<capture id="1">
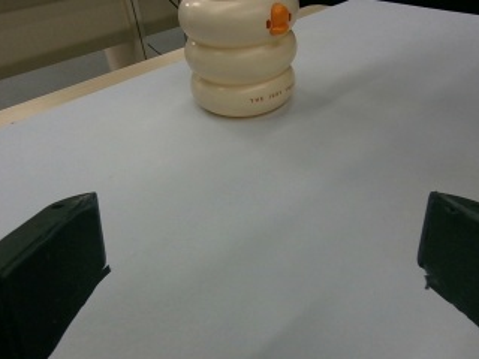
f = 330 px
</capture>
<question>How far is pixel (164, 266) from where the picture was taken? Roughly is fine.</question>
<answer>~19 cm</answer>
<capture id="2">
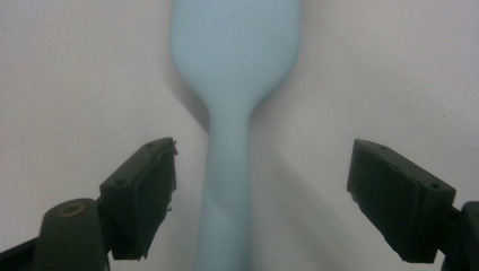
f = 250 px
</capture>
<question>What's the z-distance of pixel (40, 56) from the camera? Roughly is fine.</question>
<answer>~17 cm</answer>
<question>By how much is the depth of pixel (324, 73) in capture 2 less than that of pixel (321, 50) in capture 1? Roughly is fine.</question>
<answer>26 cm</answer>
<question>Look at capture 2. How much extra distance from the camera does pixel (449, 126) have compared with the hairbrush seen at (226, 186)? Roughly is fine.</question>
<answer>~3 cm</answer>
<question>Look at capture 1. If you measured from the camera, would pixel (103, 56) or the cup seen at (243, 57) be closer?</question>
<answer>The cup seen at (243, 57)</answer>
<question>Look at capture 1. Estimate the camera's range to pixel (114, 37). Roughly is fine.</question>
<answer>~160 cm</answer>
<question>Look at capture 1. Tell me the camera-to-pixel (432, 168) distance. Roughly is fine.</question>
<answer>~24 cm</answer>
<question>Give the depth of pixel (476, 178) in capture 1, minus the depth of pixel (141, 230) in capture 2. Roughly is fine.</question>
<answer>16 cm</answer>
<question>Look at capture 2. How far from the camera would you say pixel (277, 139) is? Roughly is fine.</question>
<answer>~16 cm</answer>
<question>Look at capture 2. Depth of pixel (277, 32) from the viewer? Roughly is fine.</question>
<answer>~13 cm</answer>
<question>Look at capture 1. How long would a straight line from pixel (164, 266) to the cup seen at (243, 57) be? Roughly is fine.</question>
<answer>~17 cm</answer>
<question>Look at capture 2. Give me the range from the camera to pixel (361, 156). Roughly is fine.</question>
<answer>~9 cm</answer>
